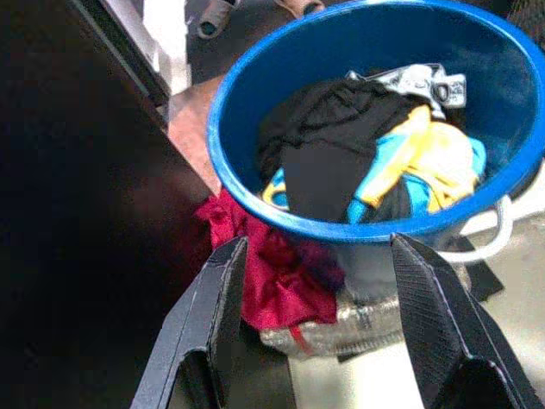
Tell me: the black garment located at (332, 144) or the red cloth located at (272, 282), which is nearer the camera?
It looks like the black garment is nearer.
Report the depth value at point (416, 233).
Around 249 mm.
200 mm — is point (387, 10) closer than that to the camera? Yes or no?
No
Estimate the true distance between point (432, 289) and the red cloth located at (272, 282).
The distance is about 416 mm.
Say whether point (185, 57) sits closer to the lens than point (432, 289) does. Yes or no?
No
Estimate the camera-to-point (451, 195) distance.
The camera is 332 mm from point (451, 195).
